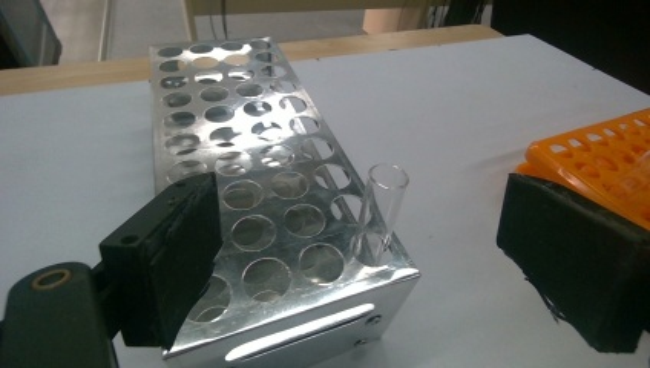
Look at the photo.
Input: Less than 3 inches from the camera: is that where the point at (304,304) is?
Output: No
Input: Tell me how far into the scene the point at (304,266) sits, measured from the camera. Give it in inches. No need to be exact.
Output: Somewhere near 5 inches.
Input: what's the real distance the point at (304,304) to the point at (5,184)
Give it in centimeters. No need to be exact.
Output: approx 26 centimeters
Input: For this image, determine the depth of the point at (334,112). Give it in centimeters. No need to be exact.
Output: Looks like 35 centimeters.
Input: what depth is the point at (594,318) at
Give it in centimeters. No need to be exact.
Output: I'd estimate 7 centimeters.
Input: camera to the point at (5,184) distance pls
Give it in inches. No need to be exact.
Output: Roughly 10 inches from the viewpoint.
